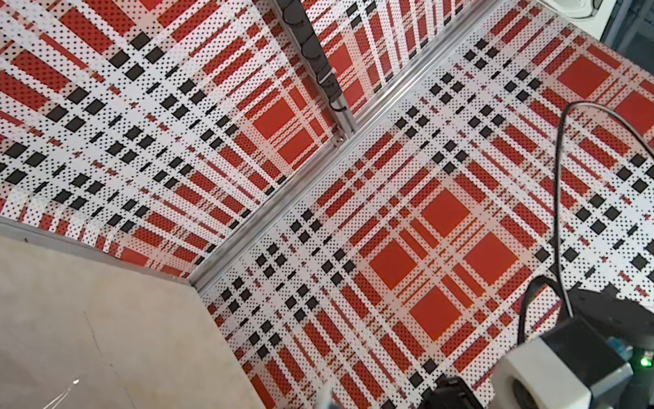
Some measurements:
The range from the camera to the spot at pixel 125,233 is 796 mm.
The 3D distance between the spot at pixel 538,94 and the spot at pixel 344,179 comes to 419 mm.
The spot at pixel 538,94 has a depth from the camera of 946 mm.
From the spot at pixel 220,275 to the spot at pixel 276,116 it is 379 mm.
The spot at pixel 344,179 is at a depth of 1006 mm.
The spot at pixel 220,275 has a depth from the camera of 1030 mm.
